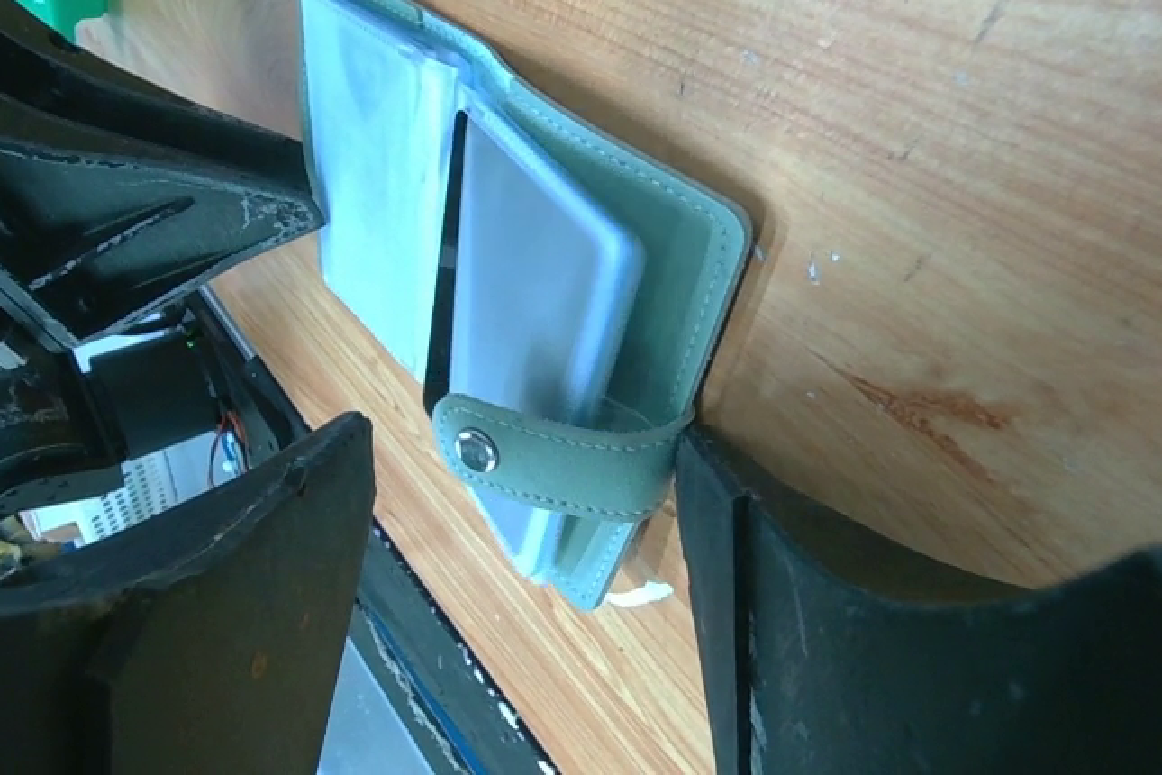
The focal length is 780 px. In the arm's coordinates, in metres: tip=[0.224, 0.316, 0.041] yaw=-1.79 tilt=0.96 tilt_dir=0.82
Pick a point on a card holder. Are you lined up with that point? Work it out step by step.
Card holder: pixel (586, 473)
Spot straight below the gripper: (523, 431)
Offset right in the image: about 0.018 m
Offset up in the image: about -0.001 m
Image right, in the arm's axes = (cos(yaw), sin(yaw)) = (cos(-1.79), sin(-1.79)) = (-0.217, -0.976)
Image up, in the arm's axes = (-sin(yaw), cos(yaw)) = (0.976, -0.217)
Move = offset right * image right + offset up * image up = 0.018 * (-0.217, -0.976) + (-0.001) * (0.976, -0.217) = (-0.005, -0.017) m
Goal = tip + move = (0.224, 0.316) + (-0.005, -0.017) = (0.219, 0.299) m
Length of the move = sqrt((-0.005)^2 + (-0.017)^2) = 0.018 m
Lined up (within 0.02 m)? 0.018 < 0.02, so yes
